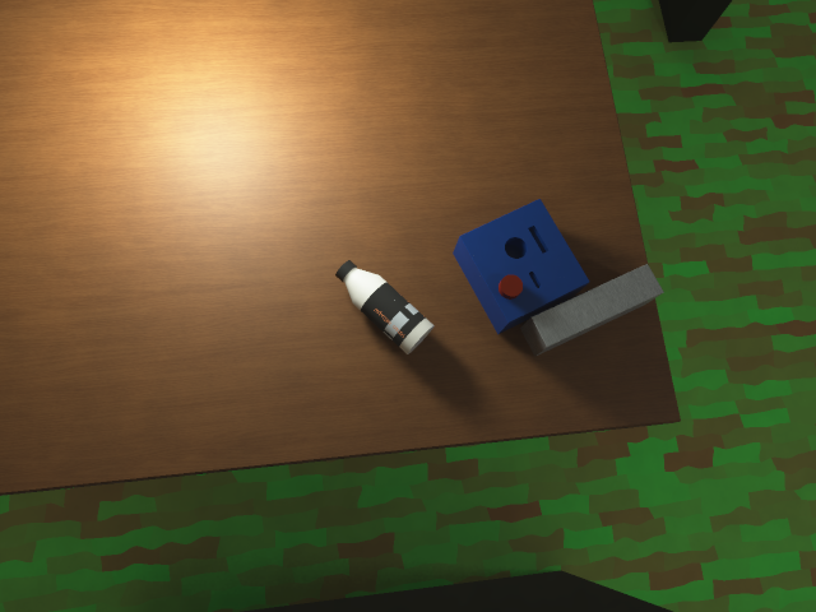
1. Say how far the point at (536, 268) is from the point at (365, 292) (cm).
23.4
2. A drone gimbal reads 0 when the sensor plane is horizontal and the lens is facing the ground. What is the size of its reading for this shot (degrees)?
16
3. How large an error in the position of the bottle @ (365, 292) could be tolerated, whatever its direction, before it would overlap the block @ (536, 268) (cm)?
8.2
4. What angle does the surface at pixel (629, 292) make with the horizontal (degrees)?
0
